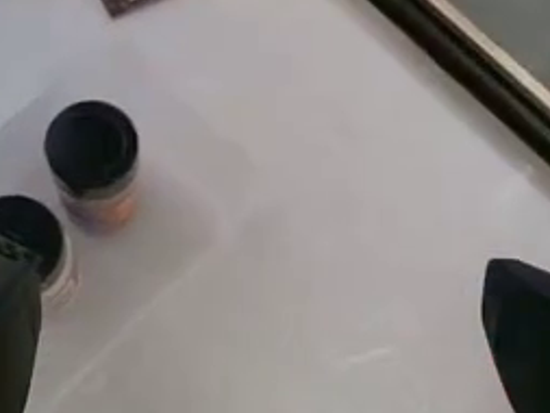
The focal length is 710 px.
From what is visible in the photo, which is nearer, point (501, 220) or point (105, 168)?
point (105, 168)

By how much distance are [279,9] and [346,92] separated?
0.245ft

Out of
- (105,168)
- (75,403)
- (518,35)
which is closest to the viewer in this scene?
(105,168)

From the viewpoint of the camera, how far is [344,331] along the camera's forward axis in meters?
0.44

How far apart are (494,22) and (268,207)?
1267mm

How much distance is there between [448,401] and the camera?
1.448 ft

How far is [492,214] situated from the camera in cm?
47.7

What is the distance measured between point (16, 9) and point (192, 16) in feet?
0.39

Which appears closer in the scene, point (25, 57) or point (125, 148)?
point (125, 148)

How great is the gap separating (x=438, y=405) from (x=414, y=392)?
16 mm

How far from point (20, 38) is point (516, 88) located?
335 mm

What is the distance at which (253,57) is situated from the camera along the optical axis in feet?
1.55

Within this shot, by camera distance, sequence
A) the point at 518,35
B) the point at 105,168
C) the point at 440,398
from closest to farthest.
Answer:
the point at 105,168
the point at 440,398
the point at 518,35

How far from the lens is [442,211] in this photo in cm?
47.1

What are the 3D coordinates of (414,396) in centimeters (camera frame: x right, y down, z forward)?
(8.1, 11.3, 43.8)

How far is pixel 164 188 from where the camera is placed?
1.440 ft

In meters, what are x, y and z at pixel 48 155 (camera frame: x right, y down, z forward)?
(-0.107, -0.024, 0.324)

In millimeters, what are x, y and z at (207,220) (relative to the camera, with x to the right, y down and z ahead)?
(-43, 8, 439)

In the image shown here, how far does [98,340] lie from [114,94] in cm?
15.6

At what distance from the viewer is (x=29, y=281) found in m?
0.10

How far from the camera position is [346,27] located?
492 mm

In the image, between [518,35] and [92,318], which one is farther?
[518,35]

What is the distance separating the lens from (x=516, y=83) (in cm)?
49.2
